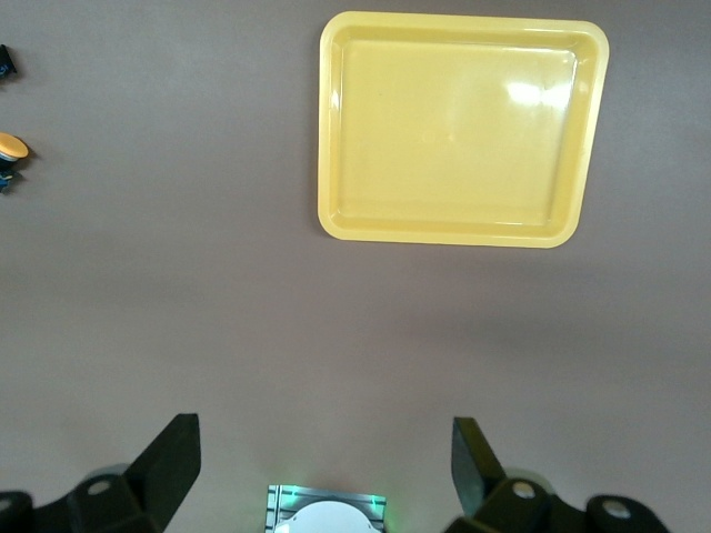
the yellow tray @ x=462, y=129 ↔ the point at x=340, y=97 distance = 16 centimetres
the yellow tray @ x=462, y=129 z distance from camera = 54 centimetres
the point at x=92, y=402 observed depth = 66 centimetres
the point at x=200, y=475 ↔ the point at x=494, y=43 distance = 77 centimetres
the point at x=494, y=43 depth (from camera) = 51 centimetres
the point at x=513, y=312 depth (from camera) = 61 centimetres
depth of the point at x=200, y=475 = 70 centimetres
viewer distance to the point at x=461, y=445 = 13 centimetres
